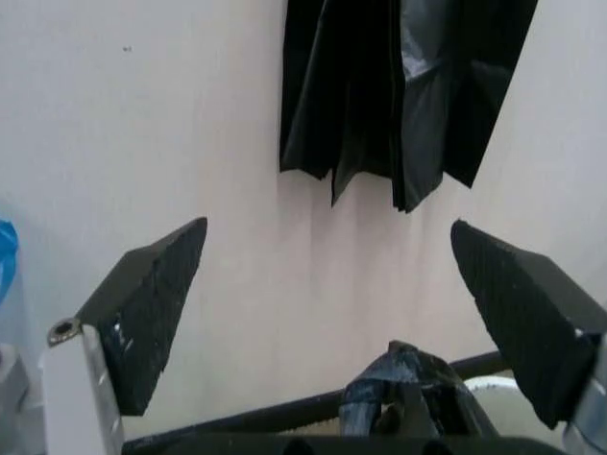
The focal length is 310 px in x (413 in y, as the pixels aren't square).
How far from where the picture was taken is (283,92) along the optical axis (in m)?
0.355

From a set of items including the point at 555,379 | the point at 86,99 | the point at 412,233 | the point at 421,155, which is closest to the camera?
the point at 555,379

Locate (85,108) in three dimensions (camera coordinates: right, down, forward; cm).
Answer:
(-22.3, -9.1, 31.6)

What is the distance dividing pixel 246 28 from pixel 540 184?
56.3 cm

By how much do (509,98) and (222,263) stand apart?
1.543ft

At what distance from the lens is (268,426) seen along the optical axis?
1.909 feet

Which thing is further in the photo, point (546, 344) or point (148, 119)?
point (148, 119)

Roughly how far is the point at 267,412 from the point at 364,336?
0.210m

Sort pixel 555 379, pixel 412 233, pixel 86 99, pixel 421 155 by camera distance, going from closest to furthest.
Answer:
pixel 555 379 → pixel 86 99 → pixel 421 155 → pixel 412 233

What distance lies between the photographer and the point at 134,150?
34.5 centimetres

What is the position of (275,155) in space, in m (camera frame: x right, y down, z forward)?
(-0.036, -0.069, 0.398)

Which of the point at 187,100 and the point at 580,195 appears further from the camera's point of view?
the point at 580,195

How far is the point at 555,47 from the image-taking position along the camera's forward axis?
0.466 m

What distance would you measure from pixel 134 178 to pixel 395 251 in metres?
0.396

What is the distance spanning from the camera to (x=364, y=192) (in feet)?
1.517

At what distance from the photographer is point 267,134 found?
0.384m

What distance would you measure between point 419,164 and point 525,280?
31.8 cm

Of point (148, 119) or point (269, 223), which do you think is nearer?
point (148, 119)

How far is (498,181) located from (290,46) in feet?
1.374

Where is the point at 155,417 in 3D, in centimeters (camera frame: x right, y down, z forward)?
(-24.0, 23.1, 49.7)

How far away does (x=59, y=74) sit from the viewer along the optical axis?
0.980 feet

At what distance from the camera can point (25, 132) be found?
0.308m

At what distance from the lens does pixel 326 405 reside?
2.021ft
